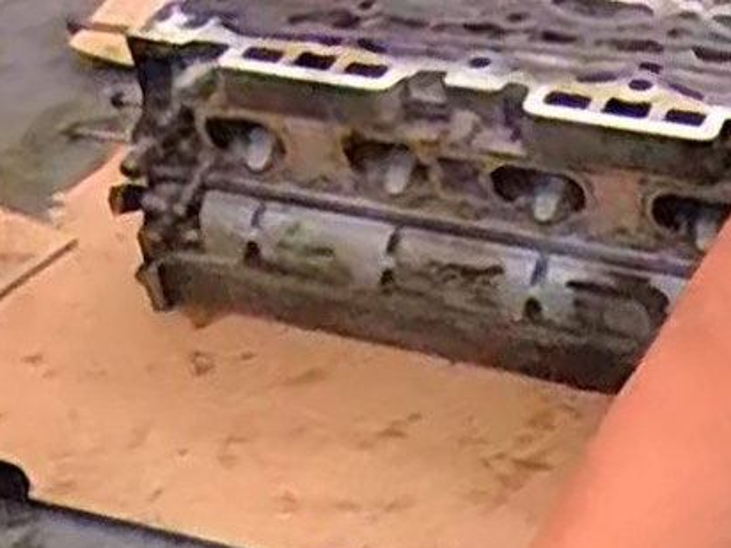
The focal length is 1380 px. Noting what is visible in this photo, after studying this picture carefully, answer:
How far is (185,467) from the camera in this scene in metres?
0.805

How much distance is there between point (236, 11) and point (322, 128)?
0.360 feet

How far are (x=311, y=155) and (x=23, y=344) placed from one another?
0.788ft

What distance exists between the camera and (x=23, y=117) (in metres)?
1.120

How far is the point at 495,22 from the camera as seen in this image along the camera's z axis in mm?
804

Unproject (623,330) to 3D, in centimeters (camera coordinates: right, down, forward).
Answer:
(14.6, 3.2, 77.6)

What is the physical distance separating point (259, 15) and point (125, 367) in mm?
236

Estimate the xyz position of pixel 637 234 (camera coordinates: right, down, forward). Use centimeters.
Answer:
(15.0, -2.2, 75.6)

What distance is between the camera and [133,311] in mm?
928

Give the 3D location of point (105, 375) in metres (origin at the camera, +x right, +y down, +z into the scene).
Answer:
(-0.163, 0.064, 0.887)

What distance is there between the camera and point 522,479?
0.760 meters

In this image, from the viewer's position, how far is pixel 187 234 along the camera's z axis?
89.7cm

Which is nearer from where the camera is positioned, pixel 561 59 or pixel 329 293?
pixel 561 59

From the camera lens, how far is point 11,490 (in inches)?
31.34

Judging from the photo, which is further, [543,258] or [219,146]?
[219,146]

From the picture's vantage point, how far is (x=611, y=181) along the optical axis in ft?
2.443

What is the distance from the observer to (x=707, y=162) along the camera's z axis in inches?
27.95

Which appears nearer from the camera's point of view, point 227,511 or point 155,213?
point 227,511

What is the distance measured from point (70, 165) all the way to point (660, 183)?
0.521 meters

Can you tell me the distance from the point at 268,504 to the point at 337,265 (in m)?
0.168

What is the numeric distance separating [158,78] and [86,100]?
1.024 ft
